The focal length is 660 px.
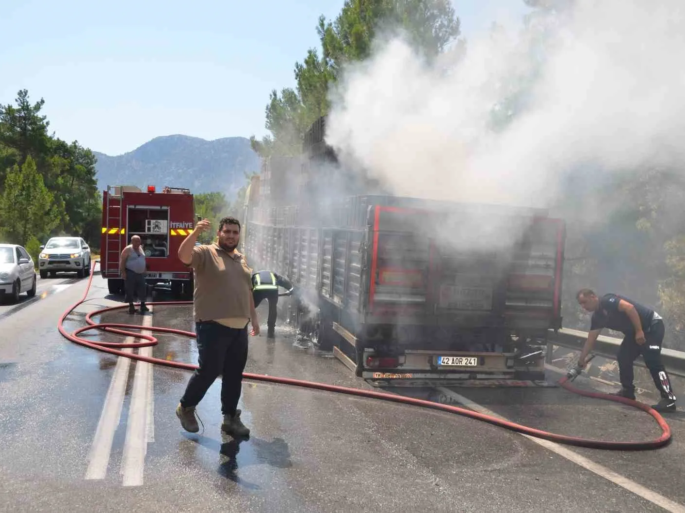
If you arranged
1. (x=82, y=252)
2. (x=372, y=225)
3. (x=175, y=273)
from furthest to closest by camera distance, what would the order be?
(x=82, y=252) → (x=175, y=273) → (x=372, y=225)

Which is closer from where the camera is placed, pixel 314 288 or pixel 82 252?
pixel 314 288

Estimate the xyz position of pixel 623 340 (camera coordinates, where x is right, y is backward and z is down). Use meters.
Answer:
(3.28, -7.79, 0.98)

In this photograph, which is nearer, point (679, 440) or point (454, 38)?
point (679, 440)

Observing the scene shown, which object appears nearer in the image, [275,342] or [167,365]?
[167,365]

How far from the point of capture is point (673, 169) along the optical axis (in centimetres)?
1686

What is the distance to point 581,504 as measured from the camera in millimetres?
4226

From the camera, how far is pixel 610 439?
19.2 feet

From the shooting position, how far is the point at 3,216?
39.3 metres

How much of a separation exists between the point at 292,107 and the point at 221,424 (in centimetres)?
3046

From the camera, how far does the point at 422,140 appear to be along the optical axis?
11917mm

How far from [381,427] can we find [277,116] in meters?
31.6

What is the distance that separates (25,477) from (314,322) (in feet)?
21.3

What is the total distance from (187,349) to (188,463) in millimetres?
5086

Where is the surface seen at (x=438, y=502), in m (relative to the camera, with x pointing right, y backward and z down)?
(0.60, -4.15, 1.54)

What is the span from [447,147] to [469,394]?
5.40 m

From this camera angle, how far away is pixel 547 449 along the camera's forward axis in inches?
214

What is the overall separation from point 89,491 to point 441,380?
181 inches

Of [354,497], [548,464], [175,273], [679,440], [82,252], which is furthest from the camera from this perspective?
[82,252]

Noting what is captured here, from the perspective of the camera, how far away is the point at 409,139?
12.1 meters

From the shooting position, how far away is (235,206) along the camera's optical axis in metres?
30.7

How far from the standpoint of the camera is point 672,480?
482 cm

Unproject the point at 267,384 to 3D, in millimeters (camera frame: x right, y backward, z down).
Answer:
(-839, -7400, 1439)
